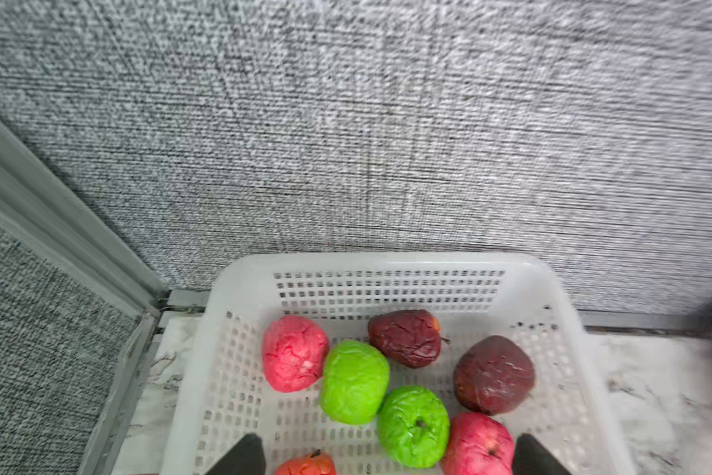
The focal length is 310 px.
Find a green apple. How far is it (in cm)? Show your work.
Location: (414, 419)
Opposite edges: (378, 426), (449, 426)
Apparent size = 449 − 378 = 71 px
Actual size ≈ 6.4 cm
Distance = focal length × actual size / apparent size = 310 × 6.4 / 71 = 27.9 cm
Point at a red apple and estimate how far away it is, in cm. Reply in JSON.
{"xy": [478, 457], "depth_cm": 26.4}
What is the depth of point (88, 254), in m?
0.310
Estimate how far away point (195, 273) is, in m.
0.399
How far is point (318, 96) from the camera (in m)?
0.216
